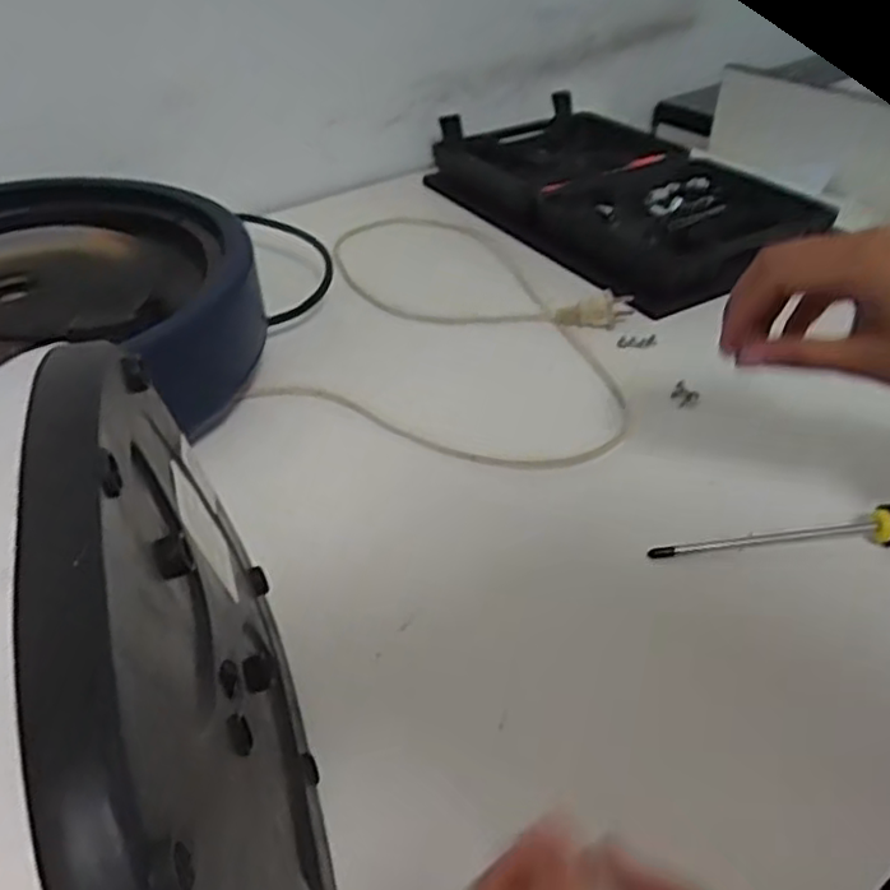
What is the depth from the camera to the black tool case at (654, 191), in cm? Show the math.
Edges: (423, 181), (835, 217)
True span parallel to the image plane ≈ 41.0 cm
Apparent span = √((835 - 423)² + (217 - 181)²) = 414 px
Focal length ≈ 830 px
Depth = focal length × true span / apparent span = 830 × 41.0 / 414 = 82.2 cm
